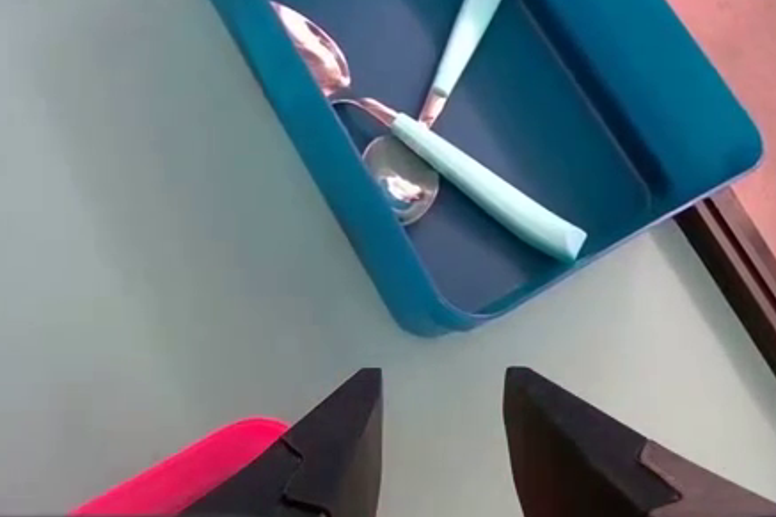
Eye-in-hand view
lateral delta fingertips to the blue bin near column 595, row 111 -> Roughly 10.0 cm to the right for the blue bin.
How far away along the pointing direction is the blue bin from the gripper fingertips? -> 25.4 cm forward.
What up/down adjustment of the end effector, in its own frame, centers it on the blue bin? -> A correction of 4.6 cm up.
